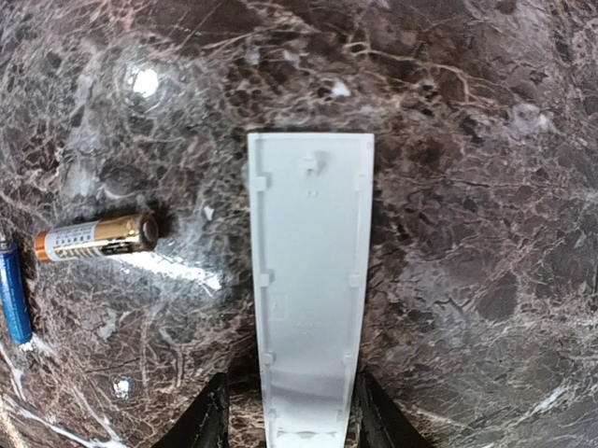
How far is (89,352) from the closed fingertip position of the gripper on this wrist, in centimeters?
7.7

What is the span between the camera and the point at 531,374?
9.3 centimetres

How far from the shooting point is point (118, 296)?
91mm

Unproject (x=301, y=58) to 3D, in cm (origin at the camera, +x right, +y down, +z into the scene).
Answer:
(0.3, -4.0, 7.0)

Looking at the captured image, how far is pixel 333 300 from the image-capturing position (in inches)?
3.29

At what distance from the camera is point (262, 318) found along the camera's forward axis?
8.6cm

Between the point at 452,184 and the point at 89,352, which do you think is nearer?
the point at 452,184

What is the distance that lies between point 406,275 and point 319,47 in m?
0.064

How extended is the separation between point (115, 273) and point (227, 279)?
0.037 metres

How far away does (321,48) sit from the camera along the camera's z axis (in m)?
0.069

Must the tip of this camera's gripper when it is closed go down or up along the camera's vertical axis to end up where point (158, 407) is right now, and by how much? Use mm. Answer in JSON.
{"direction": "down", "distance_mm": 20}

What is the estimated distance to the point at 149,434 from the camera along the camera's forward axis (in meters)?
0.111

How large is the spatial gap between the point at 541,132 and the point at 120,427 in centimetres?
19.7

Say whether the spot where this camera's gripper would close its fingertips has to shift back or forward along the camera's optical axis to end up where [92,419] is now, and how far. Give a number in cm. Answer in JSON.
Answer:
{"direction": "forward", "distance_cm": 1.9}

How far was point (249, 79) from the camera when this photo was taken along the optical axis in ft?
0.235

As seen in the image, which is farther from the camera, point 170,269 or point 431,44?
point 170,269

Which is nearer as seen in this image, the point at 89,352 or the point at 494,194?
the point at 494,194

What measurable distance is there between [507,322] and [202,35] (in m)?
0.125

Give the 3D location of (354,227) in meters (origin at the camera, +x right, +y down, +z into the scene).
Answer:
(0.016, 0.001, 0.078)

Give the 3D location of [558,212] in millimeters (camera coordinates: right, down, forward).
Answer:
(84, -4, 76)

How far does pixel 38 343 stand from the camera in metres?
0.101

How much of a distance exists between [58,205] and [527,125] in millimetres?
142

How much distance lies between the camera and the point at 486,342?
0.089 meters

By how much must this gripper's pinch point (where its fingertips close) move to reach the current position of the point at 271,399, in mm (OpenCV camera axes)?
(-7, 5, 1)

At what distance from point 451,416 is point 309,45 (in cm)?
13.6
